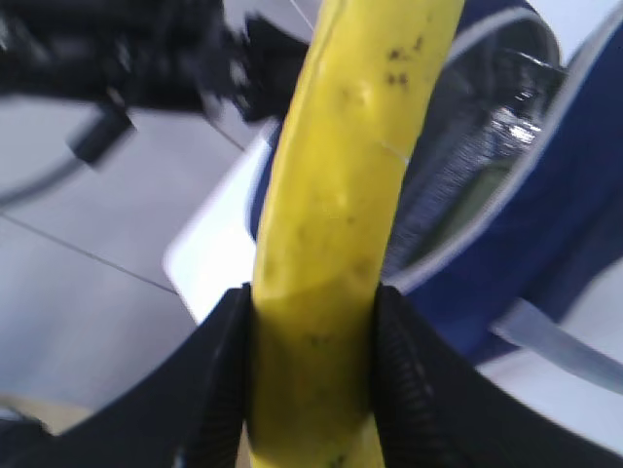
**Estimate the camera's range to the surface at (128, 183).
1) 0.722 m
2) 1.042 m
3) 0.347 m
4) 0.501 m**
2

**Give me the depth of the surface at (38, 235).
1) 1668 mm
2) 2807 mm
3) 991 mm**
3

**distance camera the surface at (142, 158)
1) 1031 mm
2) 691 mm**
1

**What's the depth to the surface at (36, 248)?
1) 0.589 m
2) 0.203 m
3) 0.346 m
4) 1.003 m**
4

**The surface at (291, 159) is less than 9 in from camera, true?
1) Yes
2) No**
1

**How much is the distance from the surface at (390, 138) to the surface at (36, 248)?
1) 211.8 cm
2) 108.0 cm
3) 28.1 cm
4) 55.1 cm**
2

